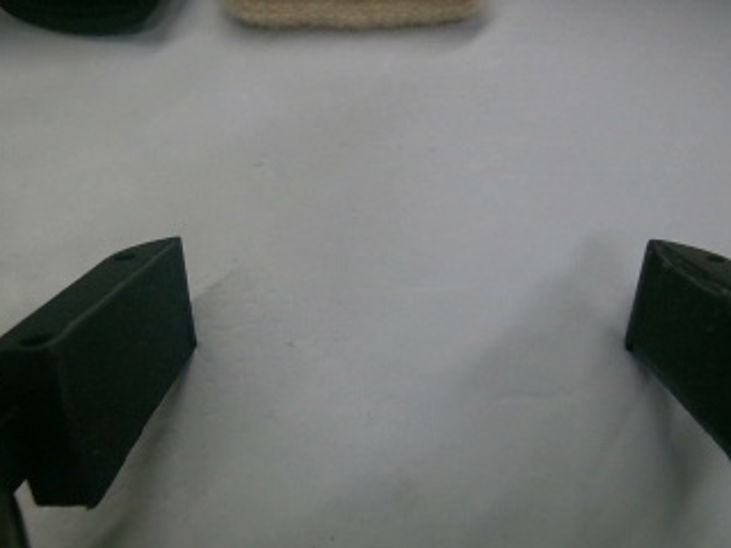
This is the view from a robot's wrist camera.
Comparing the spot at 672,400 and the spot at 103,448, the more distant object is the spot at 672,400.
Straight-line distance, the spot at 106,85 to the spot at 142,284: 8.0 centimetres.
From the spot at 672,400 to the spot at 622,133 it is 6.7 centimetres.
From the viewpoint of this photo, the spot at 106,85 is 12.9 centimetres away.
